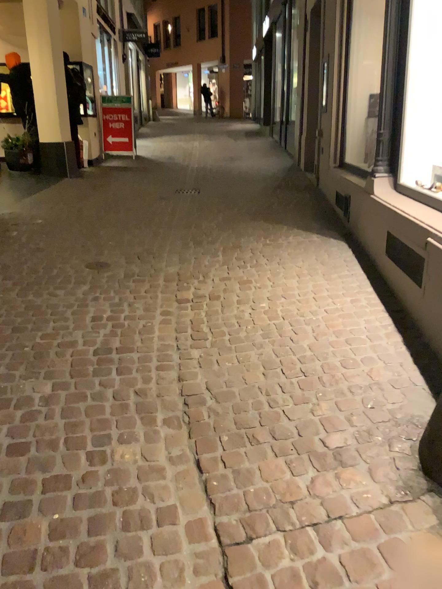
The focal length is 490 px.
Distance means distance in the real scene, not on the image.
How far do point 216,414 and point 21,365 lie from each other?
1050mm

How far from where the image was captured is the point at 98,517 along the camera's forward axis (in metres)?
1.60

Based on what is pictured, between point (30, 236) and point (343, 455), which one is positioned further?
point (30, 236)

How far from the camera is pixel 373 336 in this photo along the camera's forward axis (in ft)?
8.77

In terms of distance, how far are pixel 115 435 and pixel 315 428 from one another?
82cm

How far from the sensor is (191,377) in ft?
7.89

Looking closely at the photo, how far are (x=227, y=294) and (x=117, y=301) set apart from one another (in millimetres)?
742

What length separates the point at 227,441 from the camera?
6.43ft

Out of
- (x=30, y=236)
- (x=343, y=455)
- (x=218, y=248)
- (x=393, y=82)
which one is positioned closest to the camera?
(x=343, y=455)

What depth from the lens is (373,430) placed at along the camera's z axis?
1.96m

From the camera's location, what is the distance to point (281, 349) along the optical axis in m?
2.61

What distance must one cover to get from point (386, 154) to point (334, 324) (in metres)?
1.61

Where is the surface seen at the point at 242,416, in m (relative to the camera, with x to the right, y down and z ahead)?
(0.09, 0.55, 2.10)

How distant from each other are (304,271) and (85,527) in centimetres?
251

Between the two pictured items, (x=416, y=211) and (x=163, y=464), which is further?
(x=416, y=211)

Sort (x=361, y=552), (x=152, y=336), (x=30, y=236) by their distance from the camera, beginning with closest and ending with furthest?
(x=361, y=552) → (x=152, y=336) → (x=30, y=236)

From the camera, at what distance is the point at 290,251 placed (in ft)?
13.6

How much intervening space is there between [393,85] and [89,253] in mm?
2729

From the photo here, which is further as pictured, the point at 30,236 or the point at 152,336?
the point at 30,236

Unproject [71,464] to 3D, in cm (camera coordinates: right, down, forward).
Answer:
(-55, 66, 182)

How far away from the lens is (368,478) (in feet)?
5.70

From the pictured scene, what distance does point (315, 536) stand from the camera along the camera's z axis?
1.53 m

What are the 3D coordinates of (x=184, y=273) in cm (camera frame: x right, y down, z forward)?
(-27, -11, 373)
